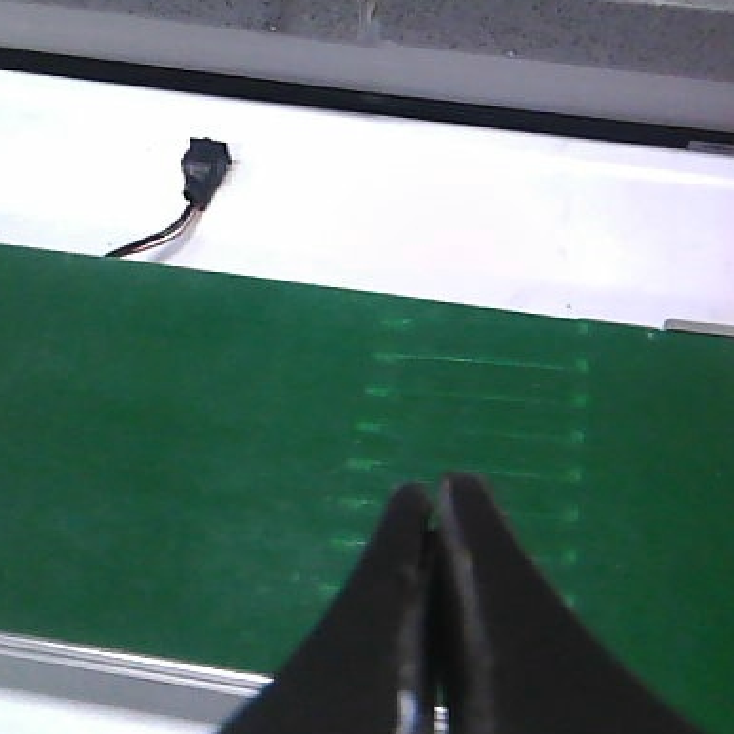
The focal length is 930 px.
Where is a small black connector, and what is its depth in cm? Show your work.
Location: (208, 160)
Opposite edges: (188, 201), (216, 140)
Span in pixels = sqrt((216 - 188)^2 + (201 - 140)^2) = 67 px
Actual span: about 3.7 cm
Distance = focal length * actual span / span in pixels = 930 * 3.7 / 67 = 51.4 cm
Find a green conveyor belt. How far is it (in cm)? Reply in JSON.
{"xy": [132, 455], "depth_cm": 32.5}
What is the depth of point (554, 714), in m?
0.066
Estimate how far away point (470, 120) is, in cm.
53.2
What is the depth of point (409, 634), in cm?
8.0
